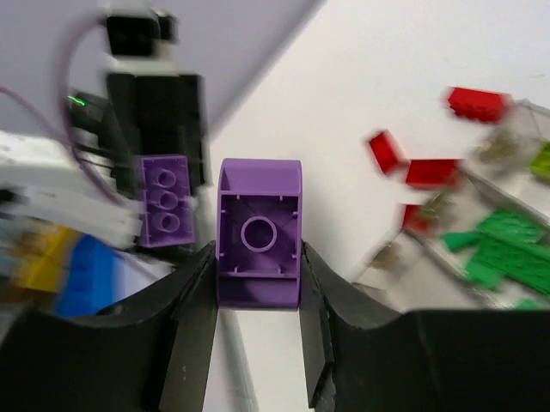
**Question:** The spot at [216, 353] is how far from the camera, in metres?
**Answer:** 0.55 m

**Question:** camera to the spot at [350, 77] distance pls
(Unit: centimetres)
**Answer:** 56 cm

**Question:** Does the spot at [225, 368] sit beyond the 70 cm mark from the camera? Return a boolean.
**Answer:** false

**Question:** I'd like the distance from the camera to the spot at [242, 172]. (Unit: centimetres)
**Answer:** 13 cm

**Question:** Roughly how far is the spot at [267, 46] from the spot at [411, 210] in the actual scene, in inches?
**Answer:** 24 in

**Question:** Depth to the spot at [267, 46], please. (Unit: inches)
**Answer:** 32 in

